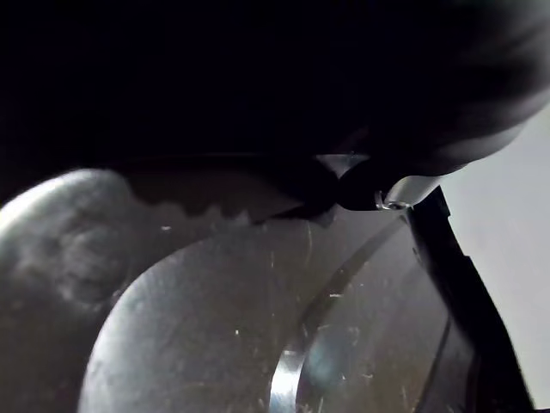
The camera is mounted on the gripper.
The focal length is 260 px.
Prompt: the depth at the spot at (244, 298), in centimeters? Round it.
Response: 10 cm

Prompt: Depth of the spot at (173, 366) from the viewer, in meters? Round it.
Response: 0.08 m

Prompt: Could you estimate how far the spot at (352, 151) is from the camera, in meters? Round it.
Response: 0.09 m

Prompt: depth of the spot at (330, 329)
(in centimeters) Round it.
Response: 12 cm

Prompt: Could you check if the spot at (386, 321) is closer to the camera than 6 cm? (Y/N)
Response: N

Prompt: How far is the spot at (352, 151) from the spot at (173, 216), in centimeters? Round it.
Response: 7 cm

